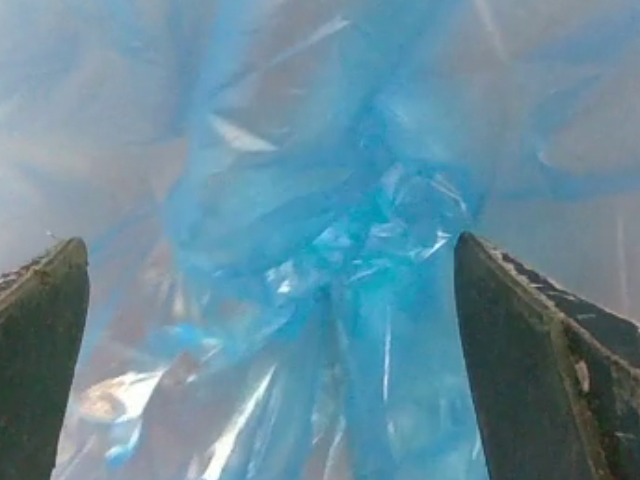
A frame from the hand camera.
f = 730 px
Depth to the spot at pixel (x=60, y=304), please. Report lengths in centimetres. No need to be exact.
about 13 centimetres
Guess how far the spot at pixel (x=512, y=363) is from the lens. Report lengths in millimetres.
about 118 millimetres
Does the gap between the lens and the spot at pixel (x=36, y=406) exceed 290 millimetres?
no
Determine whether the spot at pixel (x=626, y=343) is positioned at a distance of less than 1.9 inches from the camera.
no
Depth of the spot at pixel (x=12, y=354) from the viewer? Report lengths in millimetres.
about 107 millimetres
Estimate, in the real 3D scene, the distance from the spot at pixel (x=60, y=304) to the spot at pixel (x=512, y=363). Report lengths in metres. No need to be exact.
about 0.08 metres
